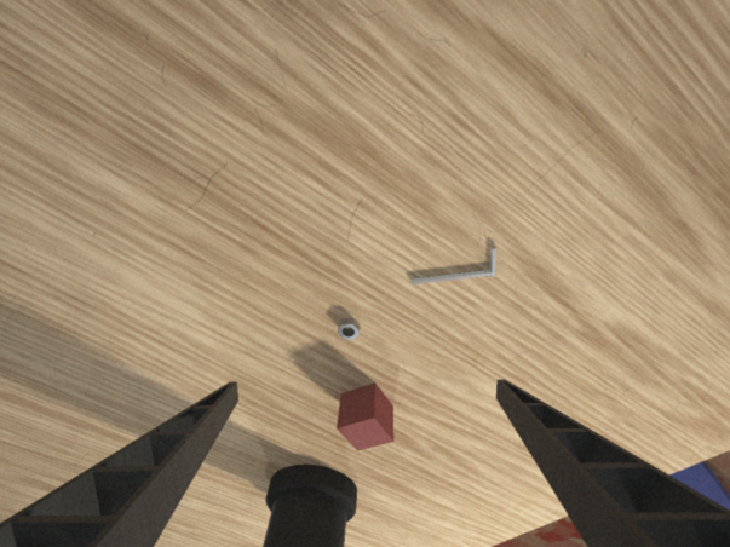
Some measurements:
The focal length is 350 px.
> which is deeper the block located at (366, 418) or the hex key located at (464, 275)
The block
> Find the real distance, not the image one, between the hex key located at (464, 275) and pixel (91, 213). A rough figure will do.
Roughly 22cm
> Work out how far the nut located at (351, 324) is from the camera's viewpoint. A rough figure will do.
Roughly 23cm
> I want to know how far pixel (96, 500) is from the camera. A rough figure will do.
Roughly 9cm
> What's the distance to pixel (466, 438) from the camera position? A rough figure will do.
Roughly 30cm
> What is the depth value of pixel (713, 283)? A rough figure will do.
Roughly 21cm
